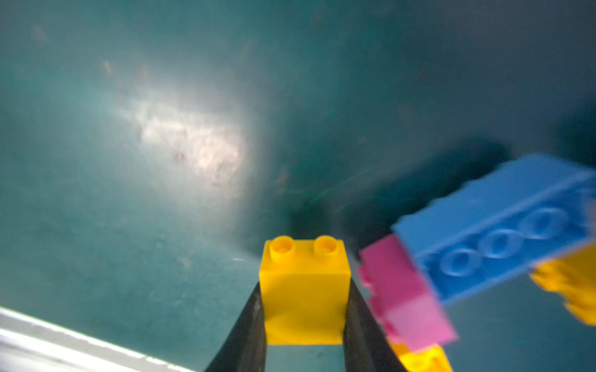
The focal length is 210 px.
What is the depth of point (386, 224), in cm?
10.7
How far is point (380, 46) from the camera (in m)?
0.078
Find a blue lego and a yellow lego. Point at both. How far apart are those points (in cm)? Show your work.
Blue lego: pixel (514, 220), depth ≈ 8.4 cm
Yellow lego: pixel (305, 273), depth ≈ 7.6 cm
Difference across the image ≈ 8.5 cm
Depth difference = 8.4 - 7.6 = 0.8 cm
Straight-line distance = √(difference across the image² + depth difference²) = √(8.5² + 0.8²) = 8.5 cm
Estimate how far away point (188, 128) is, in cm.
8.5
